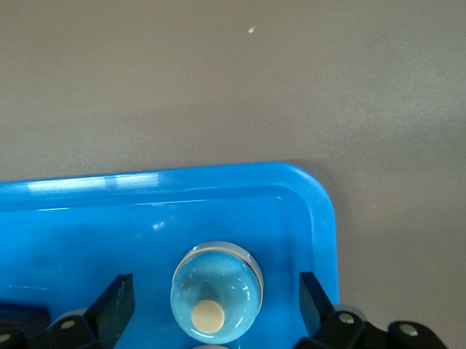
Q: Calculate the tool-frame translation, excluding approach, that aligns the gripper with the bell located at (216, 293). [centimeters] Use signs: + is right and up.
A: +0.0, -1.1
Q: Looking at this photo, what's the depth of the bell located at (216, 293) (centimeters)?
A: 16.8
